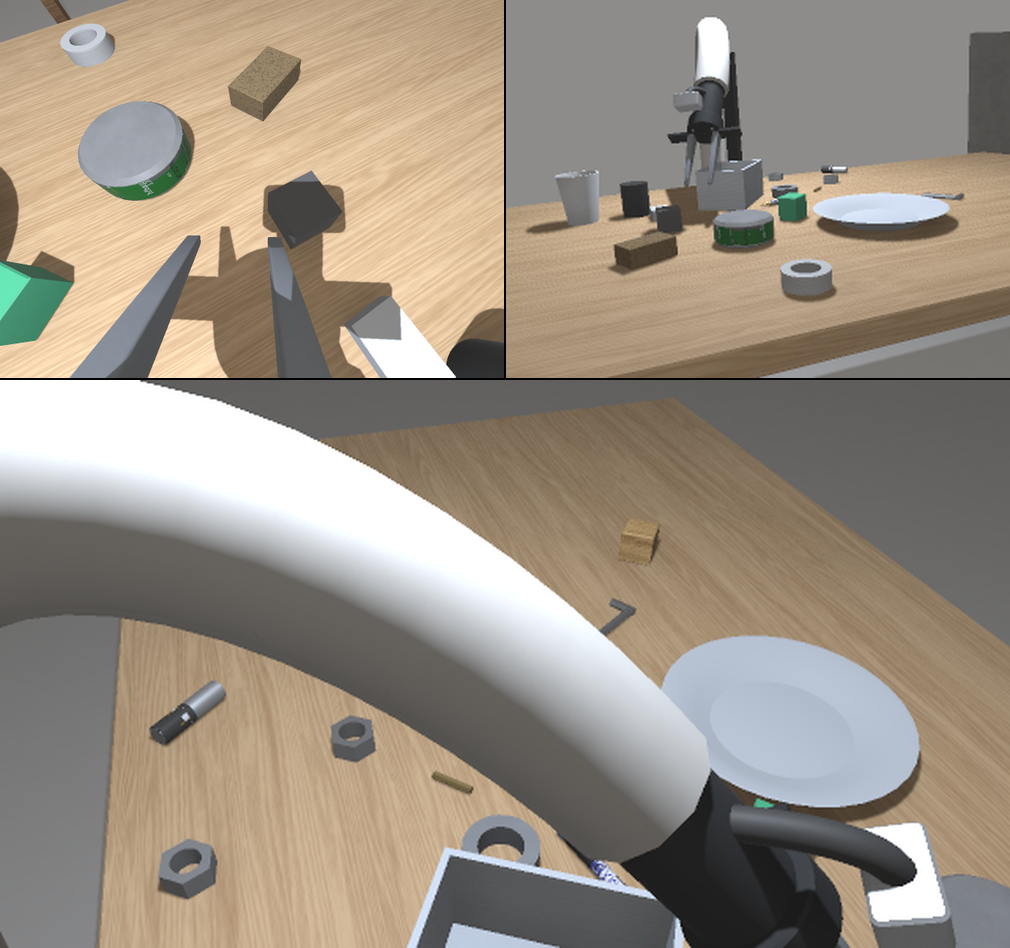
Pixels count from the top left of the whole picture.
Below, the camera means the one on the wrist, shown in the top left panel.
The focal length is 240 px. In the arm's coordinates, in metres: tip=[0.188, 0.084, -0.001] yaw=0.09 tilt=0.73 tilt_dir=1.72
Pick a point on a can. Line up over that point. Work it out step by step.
Can: pixel (135, 150)
Going straight down, the gripper lands at: (244, 261)
Gap right in the image ~ -0.084 m
Gap up in the image ~ 0.077 m
Image right, in the arm's axes = (cos(yaw), sin(yaw)) = (cos(0.09), sin(0.09)) = (0.996, 0.090)
Image up, in the arm's axes = (-sin(yaw), cos(yaw)) = (-0.090, 0.996)
Move = gap right * image right + gap up * image up = -0.084 * (0.996, 0.090) + 0.077 * (-0.090, 0.996) = (-0.091, 0.069) m
Goal = tip + move = (0.188, 0.084) + (-0.091, 0.069) = (0.097, 0.153) m
Distance to move = sqrt((-0.091)**2 + 0.069**2) = 0.114 m
Already lined up (within 0.02 m)? 0.114 >= 0.02, so no
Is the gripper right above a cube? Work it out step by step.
Cube: pixel (302, 209)
Going straight down, the gripper lands at: (244, 261)
Gap right in the image ~ 0.040 m
Gap up in the image ~ 0.029 m
Image right, in the arm's axes = (cos(yaw), sin(yaw)) = (cos(0.09), sin(0.09)) = (0.996, 0.090)
Image up, in the arm's axes = (-sin(yaw), cos(yaw)) = (-0.090, 0.996)
Move = gap right * image right + gap up * image up = 0.040 * (0.996, 0.090) + 0.029 * (-0.090, 0.996) = (0.037, 0.032) m
Goal = tip + move = (0.188, 0.084) + (0.037, 0.032) = (0.225, 0.116) m
Distance to move = sqrt(0.037**2 + 0.032**2) = 0.049 m
Lined up (within 0.02 m)? 0.049 >= 0.02, so no
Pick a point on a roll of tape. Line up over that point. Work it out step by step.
Roll of tape: pixel (90, 50)
Going straight down, the gripper lands at: (244, 261)
Gap right in the image ~ -0.182 m
Gap up in the image ~ 0.227 m
Image right, in the arm's axes = (cos(yaw), sin(yaw)) = (cos(0.09), sin(0.09)) = (0.996, 0.090)
Image up, in the arm's axes = (-sin(yaw), cos(yaw)) = (-0.090, 0.996)
Move = gap right * image right + gap up * image up = -0.182 * (0.996, 0.090) + 0.227 * (-0.090, 0.996) = (-0.202, 0.210) m
Goal = tip + move = (0.188, 0.084) + (-0.202, 0.210) = (-0.014, 0.294) m
Distance to move = sqrt((-0.202)**2 + 0.210**2) = 0.291 m
Already lined up (within 0.02 m)? 0.291 >= 0.02, so no
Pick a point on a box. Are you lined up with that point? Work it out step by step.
Box: pixel (264, 83)
Going straight down, the gripper lands at: (244, 261)
Gap right in the image ~ 0.015 m
Gap up in the image ~ 0.157 m
Image right, in the arm's axes = (cos(yaw), sin(yaw)) = (cos(0.09), sin(0.09)) = (0.996, 0.090)
Image up, in the arm's axes = (-sin(yaw), cos(yaw)) = (-0.090, 0.996)
Move = gap right * image right + gap up * image up = 0.015 * (0.996, 0.090) + 0.157 * (-0.090, 0.996) = (0.001, 0.158) m
Goal = tip + move = (0.188, 0.084) + (0.001, 0.158) = (0.189, 0.242) m
Distance to move = sqrt(0.001**2 + 0.158**2) = 0.158 m
Lined up (within 0.02 m)? 0.158 >= 0.02, so no
